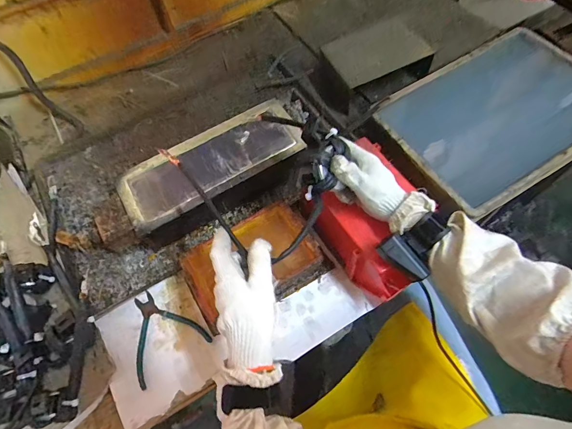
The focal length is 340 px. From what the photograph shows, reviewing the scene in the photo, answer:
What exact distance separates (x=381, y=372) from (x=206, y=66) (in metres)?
0.820

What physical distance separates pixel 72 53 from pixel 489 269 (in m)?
1.002

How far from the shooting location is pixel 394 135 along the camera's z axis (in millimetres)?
652

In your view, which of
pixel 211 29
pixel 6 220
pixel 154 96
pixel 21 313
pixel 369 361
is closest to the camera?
pixel 21 313

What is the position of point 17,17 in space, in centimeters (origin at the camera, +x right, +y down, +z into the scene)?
(-57.9, -42.4, 74.1)

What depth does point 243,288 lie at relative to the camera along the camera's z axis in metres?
0.370

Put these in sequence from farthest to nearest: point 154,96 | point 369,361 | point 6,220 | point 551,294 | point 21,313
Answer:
point 154,96 → point 6,220 → point 369,361 → point 21,313 → point 551,294

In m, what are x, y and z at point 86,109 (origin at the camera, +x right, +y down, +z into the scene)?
(-0.490, -0.259, 0.846)

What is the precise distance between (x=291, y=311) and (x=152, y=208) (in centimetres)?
29.9

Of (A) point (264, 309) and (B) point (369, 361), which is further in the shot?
(B) point (369, 361)

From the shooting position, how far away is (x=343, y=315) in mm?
561

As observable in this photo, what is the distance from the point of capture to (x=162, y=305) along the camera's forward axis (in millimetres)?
594

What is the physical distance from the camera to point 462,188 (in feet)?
5.514

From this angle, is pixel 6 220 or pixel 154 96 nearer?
pixel 6 220

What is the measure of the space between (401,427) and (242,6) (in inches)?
41.30

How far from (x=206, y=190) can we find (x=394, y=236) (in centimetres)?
32.7

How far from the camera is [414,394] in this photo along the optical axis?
52.7 cm

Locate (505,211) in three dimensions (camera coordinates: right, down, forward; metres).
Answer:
(1.018, -0.014, 1.578)

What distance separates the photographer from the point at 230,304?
1.180ft

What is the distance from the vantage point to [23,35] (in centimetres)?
76.8

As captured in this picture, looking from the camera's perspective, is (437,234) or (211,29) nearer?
(437,234)

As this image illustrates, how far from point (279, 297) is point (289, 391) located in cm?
19.7

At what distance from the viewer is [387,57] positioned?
76.3 cm
